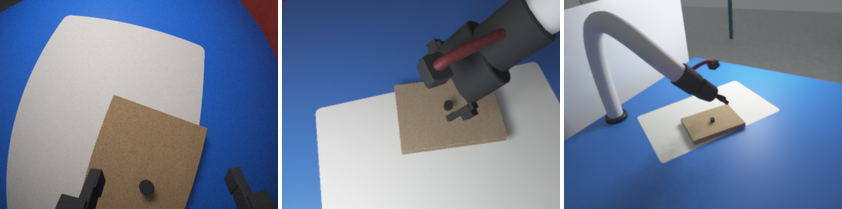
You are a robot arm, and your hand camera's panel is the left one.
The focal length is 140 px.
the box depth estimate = 17 centimetres.
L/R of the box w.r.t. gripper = Left.
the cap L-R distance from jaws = Left: 2 centimetres.
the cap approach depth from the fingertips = 3 centimetres.
